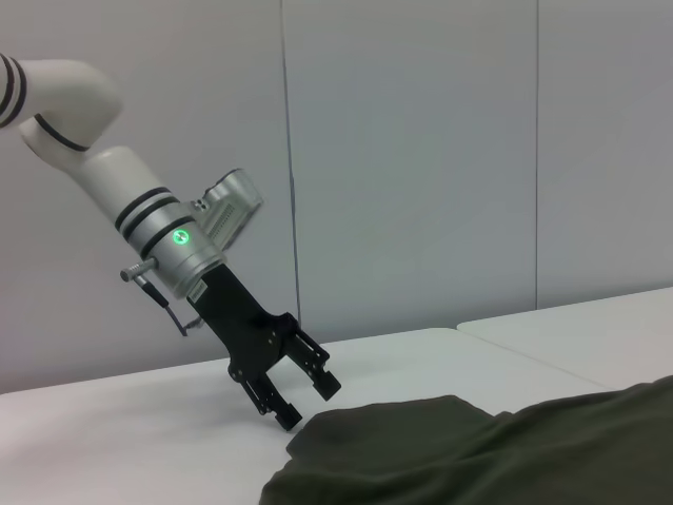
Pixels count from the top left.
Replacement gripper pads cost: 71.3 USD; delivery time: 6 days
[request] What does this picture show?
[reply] A pale robot arm with a black two-fingered gripper reaches down beside a dark green cloth on a white table, with plain pale panels behind.
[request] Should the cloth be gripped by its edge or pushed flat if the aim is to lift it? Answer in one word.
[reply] Gripped
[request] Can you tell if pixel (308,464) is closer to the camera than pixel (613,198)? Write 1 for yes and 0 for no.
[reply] 1
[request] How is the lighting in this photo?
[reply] The lighting is soft and even, with no harsh shadows.
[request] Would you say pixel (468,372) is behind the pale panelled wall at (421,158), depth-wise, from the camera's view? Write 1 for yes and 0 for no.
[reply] 0
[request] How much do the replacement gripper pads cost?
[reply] The replacement gripper pads cost 71.3 USD.
